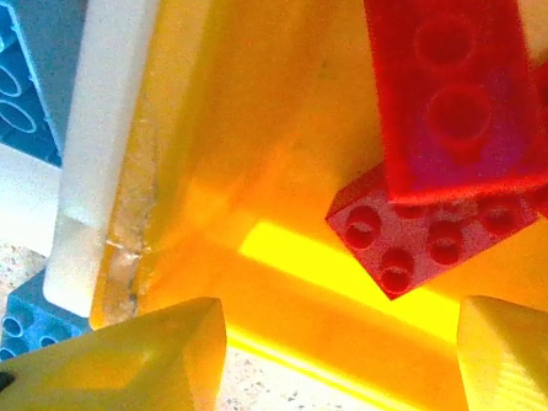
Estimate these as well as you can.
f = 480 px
[request] If you covered the left half of this photo with your hand, would most of the blue brick @ x=10, y=22 still be visible?
[reply] no
[request] Measuring x from the photo's centre, increasing to the left, is the blue brick @ x=10, y=22's horizontal error positive or negative?
[reply] positive
